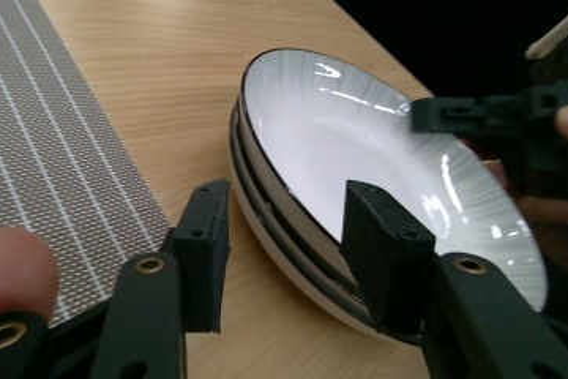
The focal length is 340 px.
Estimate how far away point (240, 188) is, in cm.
14.6
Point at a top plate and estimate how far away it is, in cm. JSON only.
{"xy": [327, 114], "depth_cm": 23.2}
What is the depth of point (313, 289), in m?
0.135
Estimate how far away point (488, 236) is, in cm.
20.6
